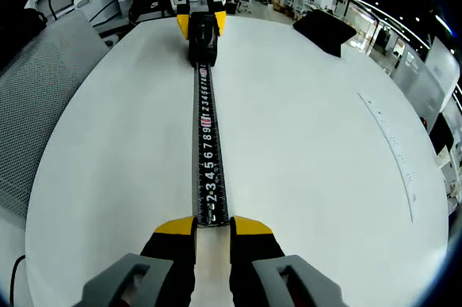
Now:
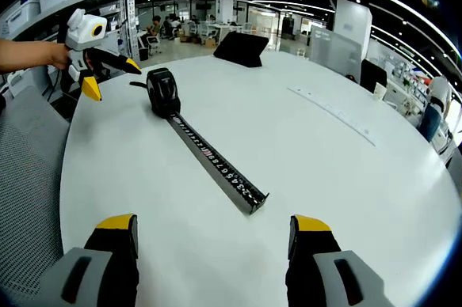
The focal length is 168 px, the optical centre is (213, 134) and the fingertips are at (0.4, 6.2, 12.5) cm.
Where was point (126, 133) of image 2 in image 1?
[149, 71]
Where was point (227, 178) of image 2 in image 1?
[203, 165]
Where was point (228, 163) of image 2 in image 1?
[219, 148]
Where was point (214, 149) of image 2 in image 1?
[216, 123]
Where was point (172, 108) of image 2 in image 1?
[205, 57]
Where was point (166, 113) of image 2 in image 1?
[195, 61]
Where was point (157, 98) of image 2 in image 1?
[192, 43]
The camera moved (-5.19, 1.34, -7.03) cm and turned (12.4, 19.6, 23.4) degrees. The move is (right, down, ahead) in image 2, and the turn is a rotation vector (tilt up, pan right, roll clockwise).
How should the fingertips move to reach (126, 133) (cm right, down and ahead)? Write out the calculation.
Same point in image 1: (149, 71)
Lens distortion: noticeable, but triangulation still works here
Without the rotation = (149, 71) rotated by (-12.4, -19.6, -23.4) degrees = (58, 148)
Parallax in x = 58 − 126 = -68 px
Pixels from centre = 58 − 213 = -155 px
Depth = (focal length × move right − pixels from centre × move ahead) / parallax = (168 × (-5.19) − (-155) × (-7.03)) / (-68) = (-871.92 − 1089.65) / (-68) = -1961.57 / (-68) = 28.8 cm
Right of the camera ≈ -16.5 cm
Down from the camera ≈ -0.3 cm
From the fingertips = (right, down, depth) − fingertips = (-16.5, -0.3, 28.8) − (0.4, 6.2, 12.5) = (-16.9, -6.5, 16.3) cm
Between the fingers? no
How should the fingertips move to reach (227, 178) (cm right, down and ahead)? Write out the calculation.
Same point in image 1: (203, 165)
Lens distortion: small
Without the rotation = (203, 165) rotated by (-12.4, -19.6, -23.4) degrees = (164, 222)
Parallax in x = 164 − 227 = -63 px
Pixels from centre = 164 − 213 = -49 px
Depth = (focal length × move right − pixels from centre × move ahead) / parallax = (168 × (-5.19) − (-49) × (-7.03)) / (-63) = (-871.92 − 344.47) / (-63) = -1216.39 / (-63) = 19.3 cm
Right of the camera = (x − centre x) × depth / focal length = (227 − 213) × 19.3 / 168 = 1.6 cm
Down from the camera = (y − centre y) × depth / focal length = (178 − 134) × 19.3 / 168 = 5.1 cm
From the fingertips = (right, down, depth) − fingertips = (1.6, 5.1, 19.3) − (0.4, 6.2, 12.5) = (1.2, -1.1, 6.8) cm
Between the fingers? no
